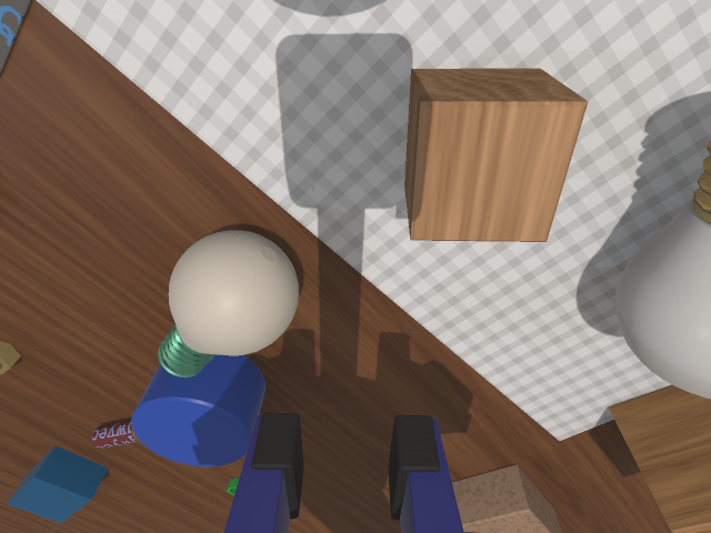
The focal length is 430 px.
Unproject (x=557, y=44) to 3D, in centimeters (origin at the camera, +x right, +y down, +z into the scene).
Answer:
(4.9, -5.4, 10.4)

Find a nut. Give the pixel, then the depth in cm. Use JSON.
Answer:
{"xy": [232, 485], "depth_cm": 23.1}

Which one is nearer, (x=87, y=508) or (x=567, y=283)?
(x=567, y=283)

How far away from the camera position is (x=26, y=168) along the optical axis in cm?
13.0

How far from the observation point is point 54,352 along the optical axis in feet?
0.590

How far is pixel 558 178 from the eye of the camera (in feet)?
0.295

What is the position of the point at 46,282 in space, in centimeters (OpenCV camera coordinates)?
(-11.4, 0.6, 15.7)

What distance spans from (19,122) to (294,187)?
8.0 centimetres

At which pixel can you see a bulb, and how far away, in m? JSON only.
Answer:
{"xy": [227, 300], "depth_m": 0.112}

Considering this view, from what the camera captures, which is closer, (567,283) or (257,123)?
(257,123)

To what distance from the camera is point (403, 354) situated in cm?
17.1

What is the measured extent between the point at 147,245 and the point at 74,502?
0.171m

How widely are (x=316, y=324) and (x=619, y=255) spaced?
0.107 metres

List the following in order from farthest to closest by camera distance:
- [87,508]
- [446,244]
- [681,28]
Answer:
[87,508] > [446,244] > [681,28]

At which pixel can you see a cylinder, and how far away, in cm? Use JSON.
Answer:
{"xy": [201, 412], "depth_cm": 15.4}

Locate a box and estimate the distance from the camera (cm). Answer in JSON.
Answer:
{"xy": [503, 503], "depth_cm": 20.3}

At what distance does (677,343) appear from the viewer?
0.106m

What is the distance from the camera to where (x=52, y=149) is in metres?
0.126

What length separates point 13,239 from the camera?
0.146m

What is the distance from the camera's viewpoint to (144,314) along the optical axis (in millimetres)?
164

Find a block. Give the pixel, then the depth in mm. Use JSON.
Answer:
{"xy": [58, 485], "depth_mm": 215}

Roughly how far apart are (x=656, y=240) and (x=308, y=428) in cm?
16.1

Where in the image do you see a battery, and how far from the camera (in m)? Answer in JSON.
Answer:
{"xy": [113, 434], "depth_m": 0.199}
